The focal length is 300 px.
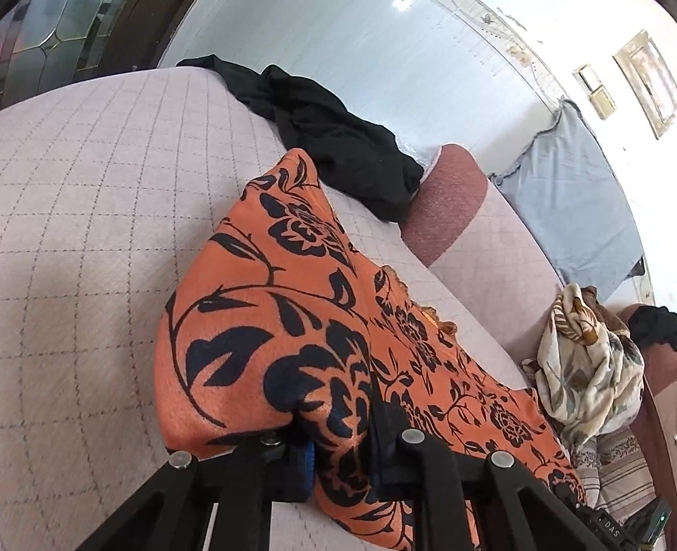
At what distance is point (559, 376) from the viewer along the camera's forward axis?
20.01 inches

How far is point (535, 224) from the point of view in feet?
2.016

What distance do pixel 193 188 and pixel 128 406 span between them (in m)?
0.195

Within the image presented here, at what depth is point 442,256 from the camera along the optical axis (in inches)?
21.18

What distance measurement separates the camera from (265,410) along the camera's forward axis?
7.6cm

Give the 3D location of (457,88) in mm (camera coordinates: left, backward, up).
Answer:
(-300, -613, 488)

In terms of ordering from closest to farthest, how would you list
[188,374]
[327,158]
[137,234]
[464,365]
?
[188,374]
[137,234]
[464,365]
[327,158]

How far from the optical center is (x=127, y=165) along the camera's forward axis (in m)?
0.200

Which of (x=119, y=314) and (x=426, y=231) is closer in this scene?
(x=119, y=314)

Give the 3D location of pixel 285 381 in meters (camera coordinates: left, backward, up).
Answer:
(0.015, -0.078, -0.029)

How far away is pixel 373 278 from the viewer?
273mm

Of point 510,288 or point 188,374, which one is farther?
point 510,288

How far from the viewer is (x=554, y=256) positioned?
0.633 meters

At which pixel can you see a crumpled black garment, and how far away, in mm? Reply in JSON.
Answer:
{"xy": [338, 142], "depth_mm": 388}

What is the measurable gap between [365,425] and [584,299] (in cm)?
79.8

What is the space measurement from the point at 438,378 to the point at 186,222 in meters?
0.254

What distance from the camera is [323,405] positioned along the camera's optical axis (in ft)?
0.249

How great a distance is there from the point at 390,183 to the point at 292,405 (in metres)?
0.402
